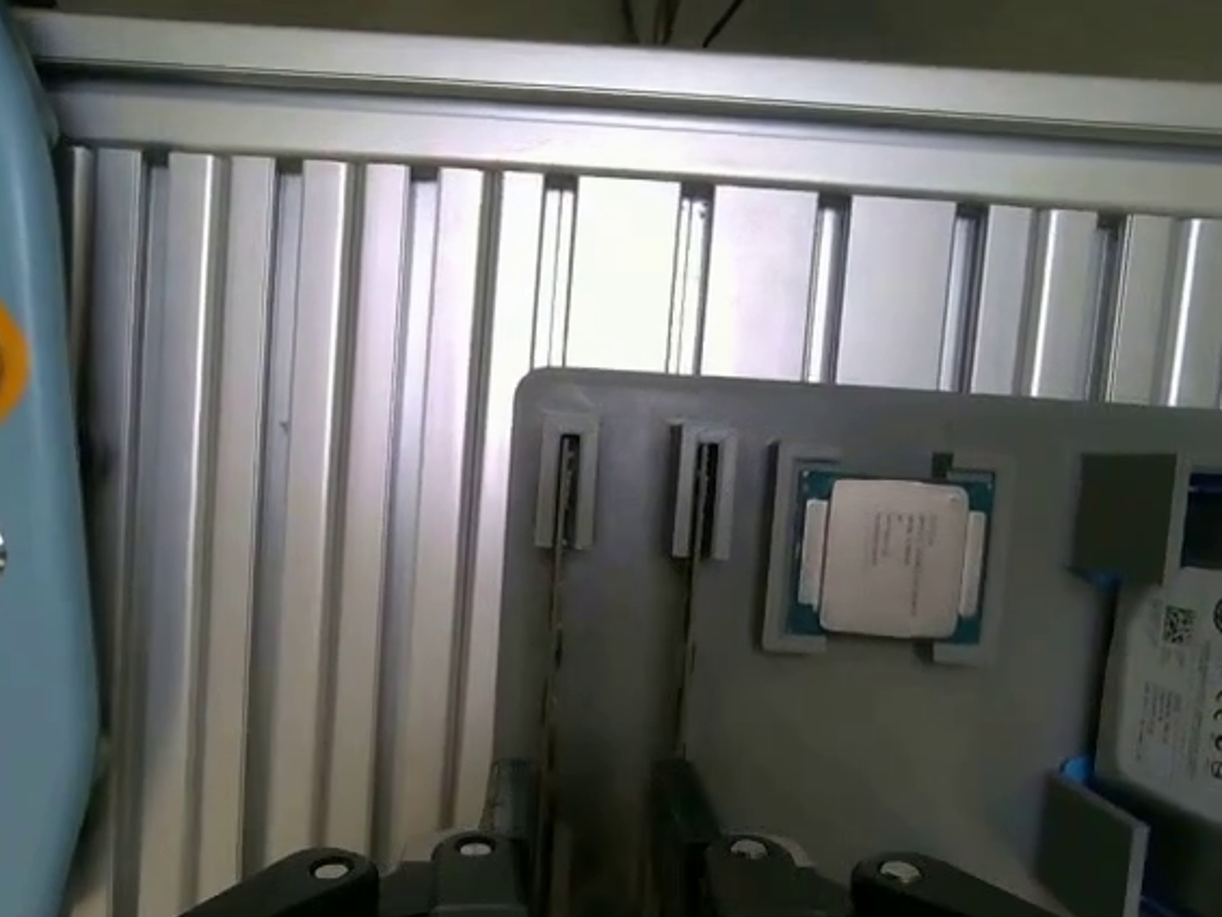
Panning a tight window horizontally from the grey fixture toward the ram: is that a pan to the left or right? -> left
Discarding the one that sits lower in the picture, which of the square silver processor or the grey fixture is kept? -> the square silver processor
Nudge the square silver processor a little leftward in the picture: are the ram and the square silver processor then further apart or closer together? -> closer together
